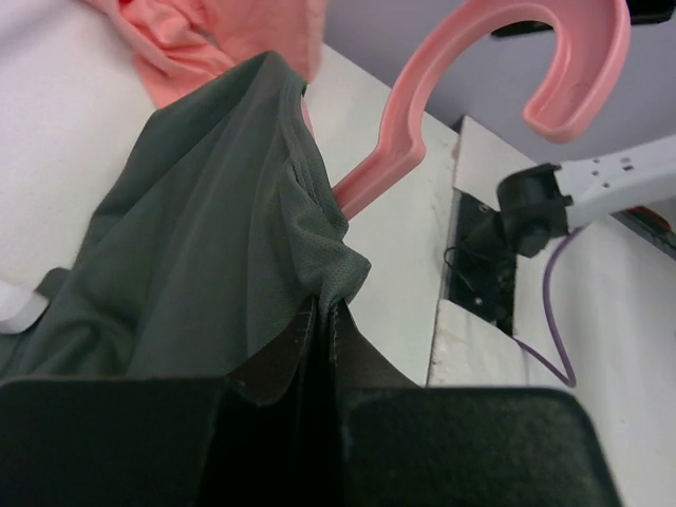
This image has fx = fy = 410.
Has the surface at (477,30) got more than 7cm of space between it and the camera? (yes/no)
Answer: Yes.
Which is more close to camera, the surface at (344,72) or the surface at (560,148)?
Answer: surface at (344,72)
The surface at (316,296) vs the surface at (437,205), which is nearer the lens?
Answer: surface at (316,296)
Depth-wise, which is further back, the surface at (653,435) or the surface at (575,99)?
Answer: surface at (653,435)
